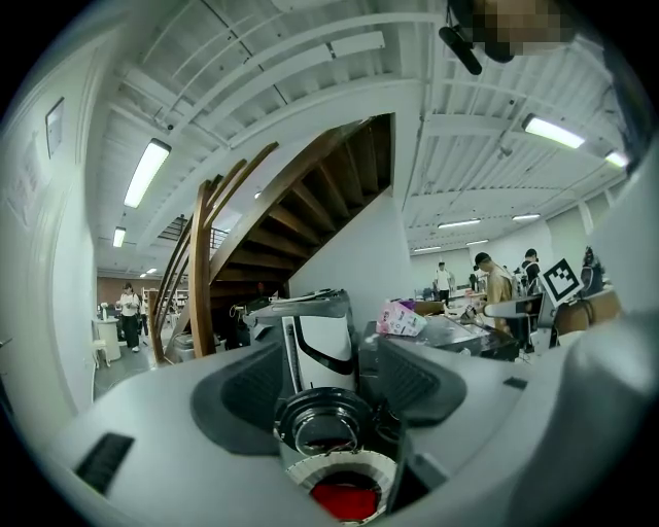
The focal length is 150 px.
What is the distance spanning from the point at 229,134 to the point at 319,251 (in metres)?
1.787

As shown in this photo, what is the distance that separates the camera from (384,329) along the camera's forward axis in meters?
0.844

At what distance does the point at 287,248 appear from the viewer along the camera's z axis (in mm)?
1763

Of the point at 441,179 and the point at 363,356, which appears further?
the point at 441,179

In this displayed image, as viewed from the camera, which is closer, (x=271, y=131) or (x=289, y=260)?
(x=271, y=131)

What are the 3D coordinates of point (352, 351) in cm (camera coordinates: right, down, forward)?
(16.7, 59.5, 99.2)

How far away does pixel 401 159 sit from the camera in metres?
1.339

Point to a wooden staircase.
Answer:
(268, 216)

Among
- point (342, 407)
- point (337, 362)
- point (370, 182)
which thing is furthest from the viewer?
point (370, 182)

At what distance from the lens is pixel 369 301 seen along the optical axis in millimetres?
2081

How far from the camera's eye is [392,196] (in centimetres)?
207.9

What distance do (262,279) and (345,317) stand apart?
1346 millimetres

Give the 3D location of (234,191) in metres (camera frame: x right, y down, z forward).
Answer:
(-0.838, -0.659, 1.182)

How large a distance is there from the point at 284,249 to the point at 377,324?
127.8 cm

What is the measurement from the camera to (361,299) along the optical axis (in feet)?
6.894

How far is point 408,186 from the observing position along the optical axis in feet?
6.067

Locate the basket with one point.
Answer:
[309,476]

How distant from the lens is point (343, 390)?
1.945 feet

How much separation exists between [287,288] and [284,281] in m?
0.125
